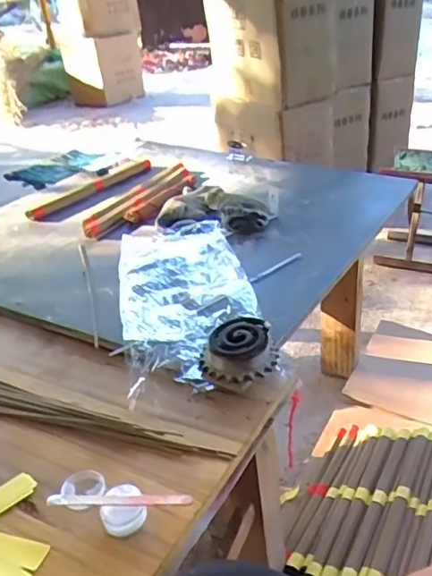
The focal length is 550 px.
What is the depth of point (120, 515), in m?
0.466
